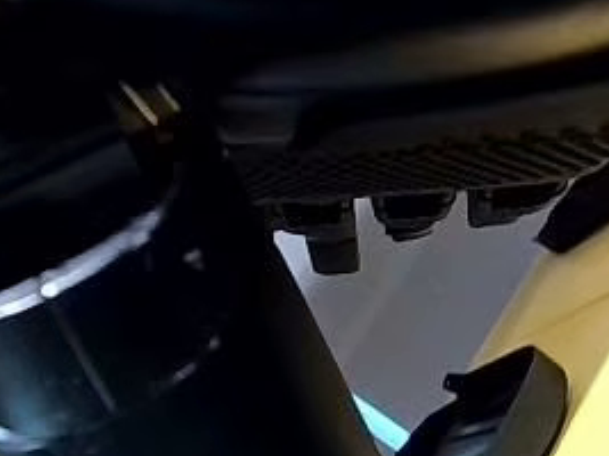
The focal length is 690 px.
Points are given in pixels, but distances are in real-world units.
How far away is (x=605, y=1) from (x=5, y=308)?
0.165ft

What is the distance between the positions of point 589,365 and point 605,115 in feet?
1.56

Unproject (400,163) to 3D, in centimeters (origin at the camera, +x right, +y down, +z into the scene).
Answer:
(0.9, -0.6, 6.8)

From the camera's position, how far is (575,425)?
1.432ft

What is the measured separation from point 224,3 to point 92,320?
2.5cm

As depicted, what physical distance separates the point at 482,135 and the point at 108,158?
3.2 cm

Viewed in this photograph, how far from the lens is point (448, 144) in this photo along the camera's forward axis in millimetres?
65

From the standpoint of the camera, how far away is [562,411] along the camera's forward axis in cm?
46.8

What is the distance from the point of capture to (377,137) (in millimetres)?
62

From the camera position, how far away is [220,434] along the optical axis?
0.06m

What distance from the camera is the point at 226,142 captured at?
62 mm

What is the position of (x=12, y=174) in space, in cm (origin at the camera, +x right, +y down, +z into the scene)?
(-2.3, -0.4, 5.8)

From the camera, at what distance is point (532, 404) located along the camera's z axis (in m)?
0.46

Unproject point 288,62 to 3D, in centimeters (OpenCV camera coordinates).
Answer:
(-0.1, -1.2, 5.5)

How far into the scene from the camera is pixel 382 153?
0.217 feet

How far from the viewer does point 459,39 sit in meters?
0.05
